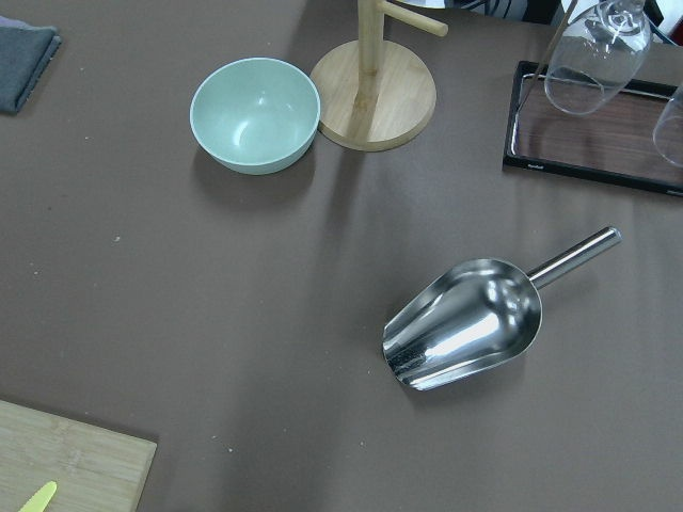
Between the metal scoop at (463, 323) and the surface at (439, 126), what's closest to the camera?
metal scoop at (463, 323)
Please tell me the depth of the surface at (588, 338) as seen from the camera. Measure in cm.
46.7
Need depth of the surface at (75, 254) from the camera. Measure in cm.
51.3
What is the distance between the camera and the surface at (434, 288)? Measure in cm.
46.2
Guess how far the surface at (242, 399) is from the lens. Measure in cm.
45.7
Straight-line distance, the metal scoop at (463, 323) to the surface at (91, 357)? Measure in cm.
35.5
